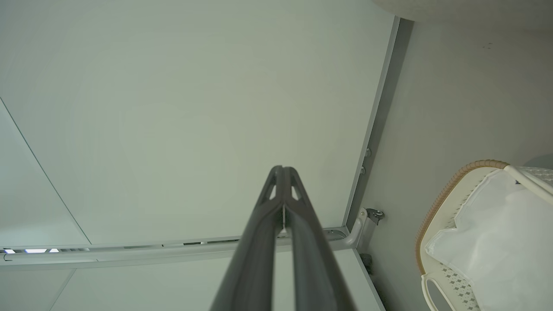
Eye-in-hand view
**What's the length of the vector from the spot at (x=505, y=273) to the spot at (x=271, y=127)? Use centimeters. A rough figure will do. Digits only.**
68

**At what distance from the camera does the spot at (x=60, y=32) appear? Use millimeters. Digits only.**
508

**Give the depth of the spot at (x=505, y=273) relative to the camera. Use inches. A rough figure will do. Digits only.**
14

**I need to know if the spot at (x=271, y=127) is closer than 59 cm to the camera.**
No

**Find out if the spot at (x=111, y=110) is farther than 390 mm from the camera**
Yes

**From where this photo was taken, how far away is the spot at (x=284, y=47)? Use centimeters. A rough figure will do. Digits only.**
62

